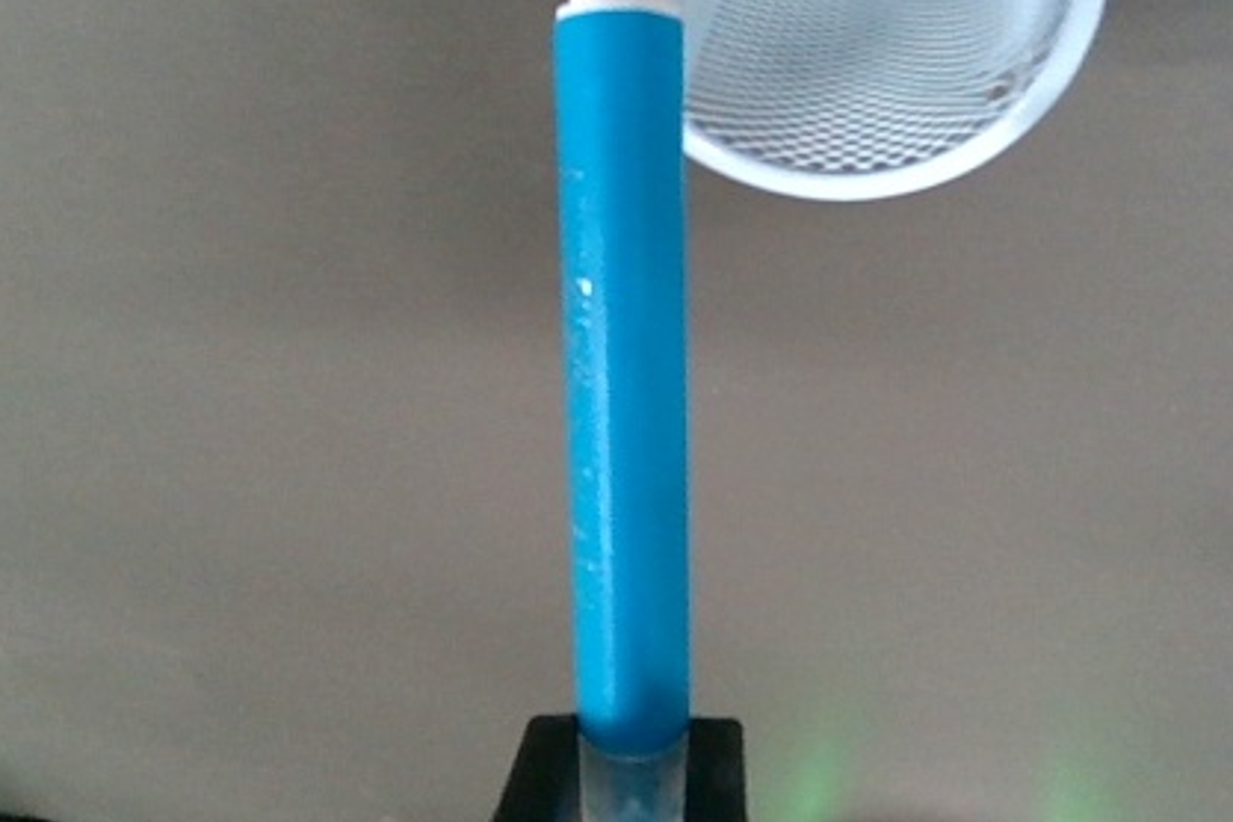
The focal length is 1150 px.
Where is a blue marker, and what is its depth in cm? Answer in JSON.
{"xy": [622, 36], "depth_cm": 12.7}
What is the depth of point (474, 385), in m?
0.446
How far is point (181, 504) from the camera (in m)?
0.565
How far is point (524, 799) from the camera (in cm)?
13.6
